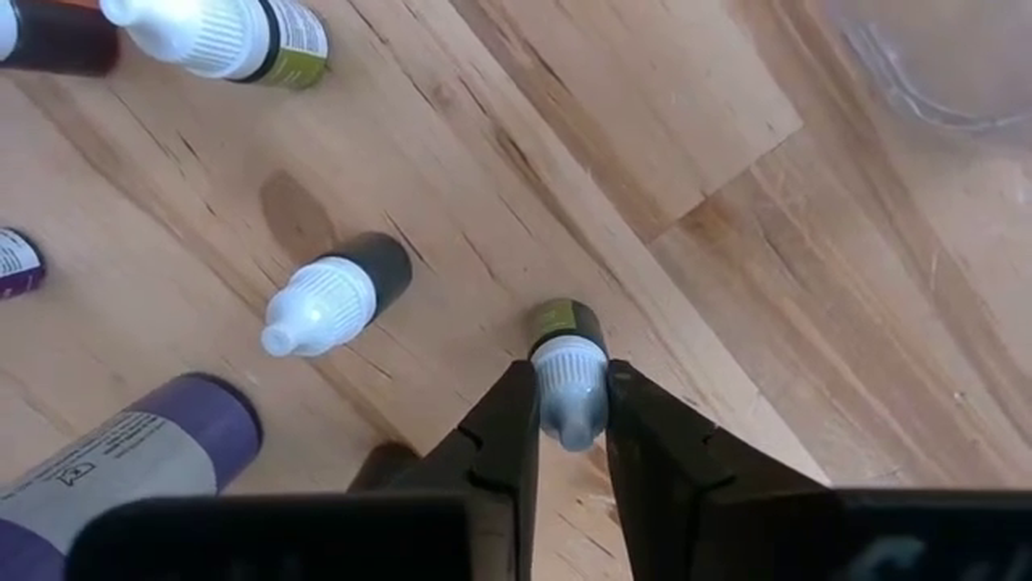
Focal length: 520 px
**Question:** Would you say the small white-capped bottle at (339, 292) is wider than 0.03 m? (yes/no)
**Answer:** No

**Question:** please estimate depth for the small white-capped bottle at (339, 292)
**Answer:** Approximately 10 cm

